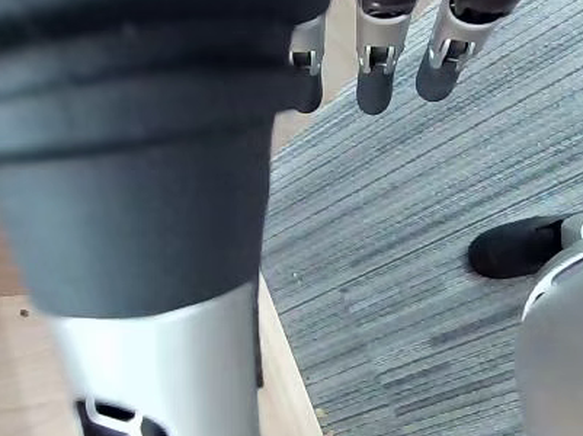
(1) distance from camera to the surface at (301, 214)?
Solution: Roughly 70.3 centimeters.
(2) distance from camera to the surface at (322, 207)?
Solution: Roughly 68.7 centimeters.
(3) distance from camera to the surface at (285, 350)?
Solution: Roughly 69.0 centimeters.
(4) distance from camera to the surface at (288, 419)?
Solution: Roughly 63.8 centimeters.
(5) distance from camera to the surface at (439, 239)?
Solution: Roughly 60.4 centimeters.
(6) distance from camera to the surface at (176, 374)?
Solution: Roughly 6.9 centimeters.
